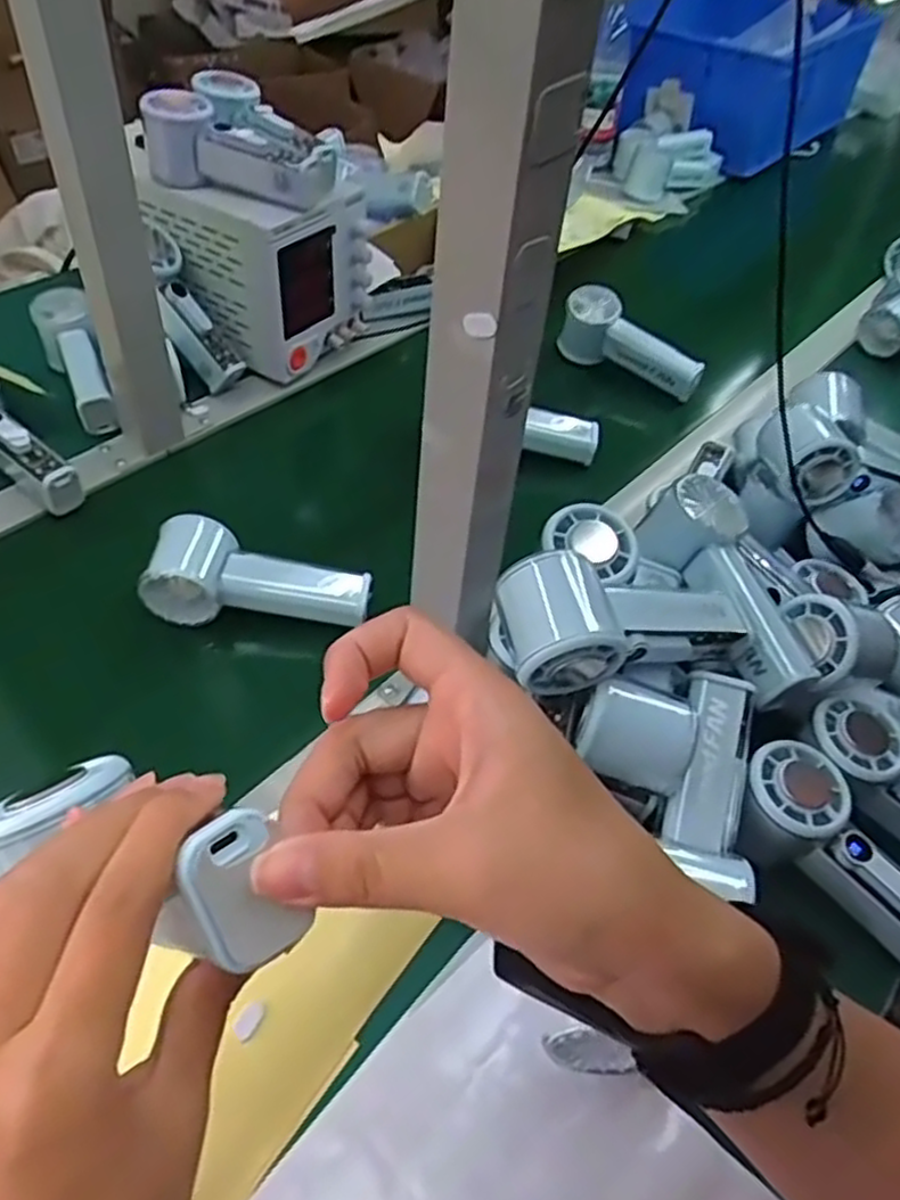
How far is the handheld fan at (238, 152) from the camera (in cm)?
66.9
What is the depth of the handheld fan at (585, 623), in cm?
45.2
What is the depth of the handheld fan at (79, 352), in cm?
71.3
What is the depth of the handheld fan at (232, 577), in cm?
56.2
